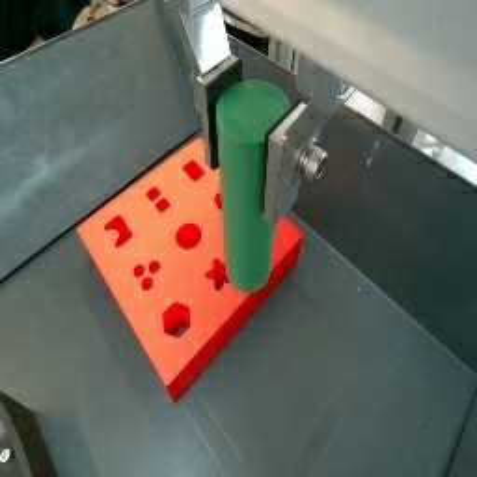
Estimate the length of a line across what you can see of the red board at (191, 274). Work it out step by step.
True size: about 23.4 cm
Opposite edges: (112, 201), (244, 322)
Size in the image = sqrt((244 - 112)^2 + (322 - 201)^2) = 179 px
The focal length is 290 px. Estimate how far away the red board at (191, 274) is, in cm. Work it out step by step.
Depth = focal length * true size / size in the image = 290 * 23.4 / 179 = 37.9 cm
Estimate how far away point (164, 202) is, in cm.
43.3
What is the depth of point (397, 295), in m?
0.392
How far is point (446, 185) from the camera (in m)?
0.316
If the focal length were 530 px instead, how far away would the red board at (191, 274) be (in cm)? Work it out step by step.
Depth = focal length * true size / size in the image = 530 * 23.4 / 179 = 69.3 cm
